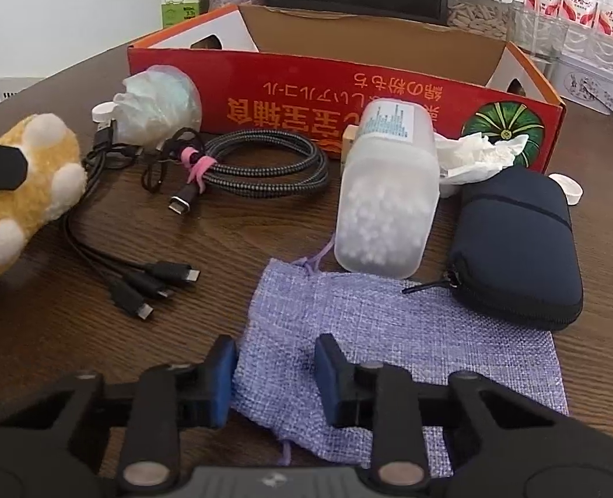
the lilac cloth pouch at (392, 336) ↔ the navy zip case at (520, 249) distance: 8 centimeters.
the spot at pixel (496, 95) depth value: 25 centimeters.
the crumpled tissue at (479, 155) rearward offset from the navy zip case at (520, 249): 4 centimeters.
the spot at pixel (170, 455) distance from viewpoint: 6 centimeters.
